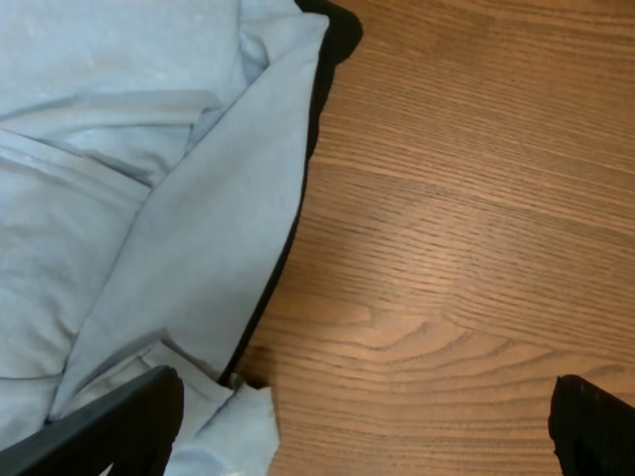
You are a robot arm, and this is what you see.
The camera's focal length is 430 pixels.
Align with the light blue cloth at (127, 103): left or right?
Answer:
It's left for the light blue cloth at (127, 103).
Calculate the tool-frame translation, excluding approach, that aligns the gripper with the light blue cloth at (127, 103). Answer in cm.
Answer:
The gripper should go 13.6 cm to the left and 3.5 cm up.
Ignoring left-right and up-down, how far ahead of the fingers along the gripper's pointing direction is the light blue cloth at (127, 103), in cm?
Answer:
Still 17.9 cm.
